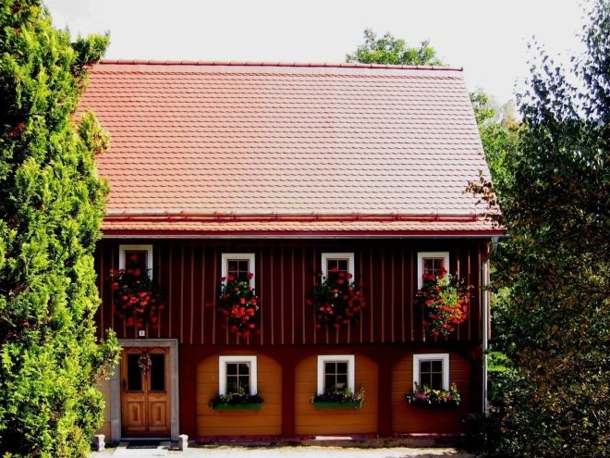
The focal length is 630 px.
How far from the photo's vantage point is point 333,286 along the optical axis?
1265cm

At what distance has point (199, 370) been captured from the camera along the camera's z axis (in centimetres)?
1307

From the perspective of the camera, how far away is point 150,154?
1412 cm

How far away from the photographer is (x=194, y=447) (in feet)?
42.0

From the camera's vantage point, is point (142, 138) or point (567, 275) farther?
point (142, 138)

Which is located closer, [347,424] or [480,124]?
[347,424]

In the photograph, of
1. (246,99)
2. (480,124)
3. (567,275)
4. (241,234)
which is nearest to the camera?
(567,275)

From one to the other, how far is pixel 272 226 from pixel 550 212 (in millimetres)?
6613

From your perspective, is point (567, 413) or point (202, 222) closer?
point (567, 413)

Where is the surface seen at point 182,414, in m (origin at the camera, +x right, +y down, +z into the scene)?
(-2.53, 3.84, 13.03)

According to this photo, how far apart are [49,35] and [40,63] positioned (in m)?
0.54

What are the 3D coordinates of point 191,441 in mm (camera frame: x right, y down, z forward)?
(-2322, 4362, 12939)

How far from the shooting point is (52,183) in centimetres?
823

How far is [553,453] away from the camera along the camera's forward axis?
23.6 ft

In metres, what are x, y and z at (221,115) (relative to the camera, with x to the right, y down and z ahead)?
(-1.99, -2.71, 15.06)

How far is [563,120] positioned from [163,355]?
9.22m

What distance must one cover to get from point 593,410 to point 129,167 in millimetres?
10417

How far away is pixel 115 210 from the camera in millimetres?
12673

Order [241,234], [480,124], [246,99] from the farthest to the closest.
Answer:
[480,124] → [246,99] → [241,234]

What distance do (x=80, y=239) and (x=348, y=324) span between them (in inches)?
227

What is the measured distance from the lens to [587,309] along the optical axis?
6688mm

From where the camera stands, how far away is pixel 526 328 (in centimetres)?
737

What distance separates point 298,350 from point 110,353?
169 inches
